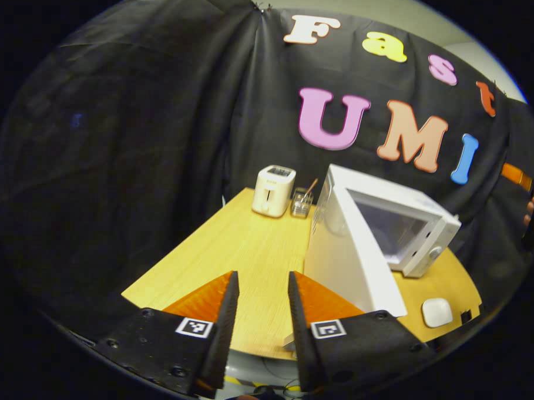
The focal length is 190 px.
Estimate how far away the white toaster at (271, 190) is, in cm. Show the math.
Physical size ≈ 12.8 cm
Edges: (255, 186), (289, 195)
Size in pixels = √((289 − 255)² + (195 − 186)²) = 35 px
Distance from the camera = focal length × physical size / size in pixels = 190 × 12.8 / 35 = 69.5 cm
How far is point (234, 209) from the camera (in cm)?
68.8
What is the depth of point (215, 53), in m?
0.513
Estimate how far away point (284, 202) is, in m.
0.679
